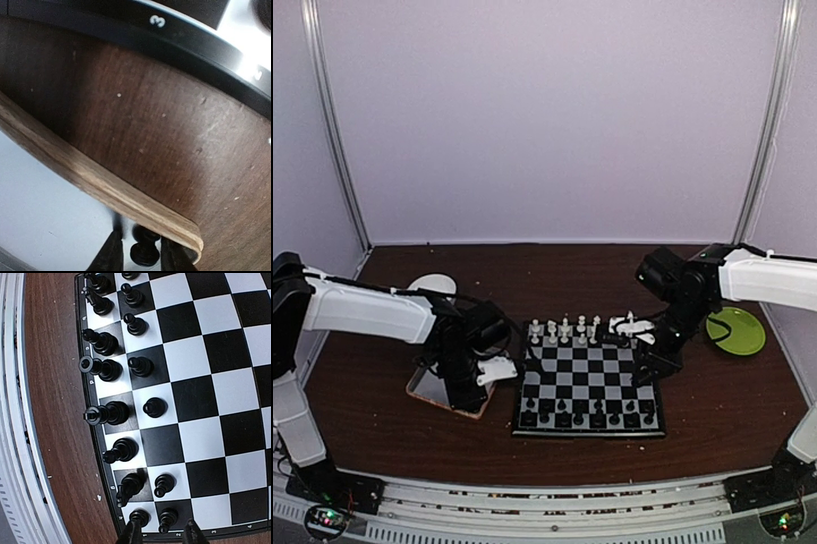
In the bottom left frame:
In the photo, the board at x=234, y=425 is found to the right of the gripper.
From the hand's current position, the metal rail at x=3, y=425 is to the left.
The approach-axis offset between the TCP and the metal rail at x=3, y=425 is 13.9 centimeters.
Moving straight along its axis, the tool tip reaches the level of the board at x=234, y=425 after 7.0 centimeters.
